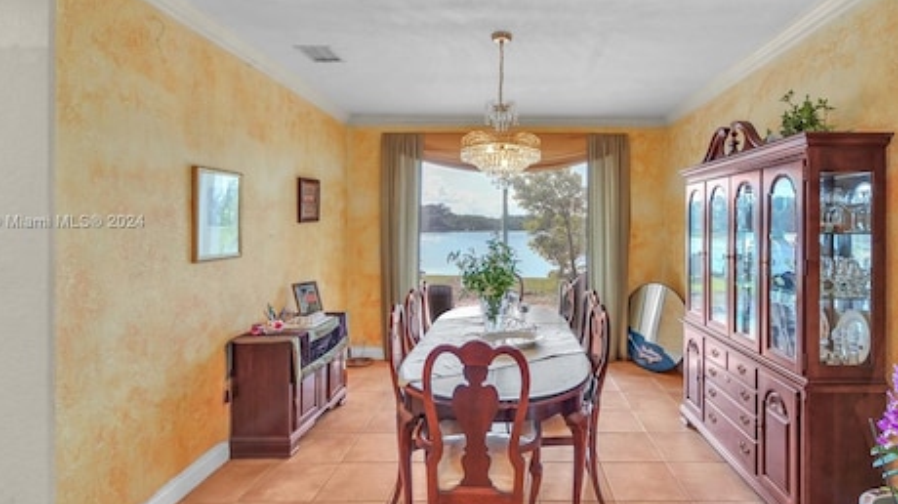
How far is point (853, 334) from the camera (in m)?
2.387
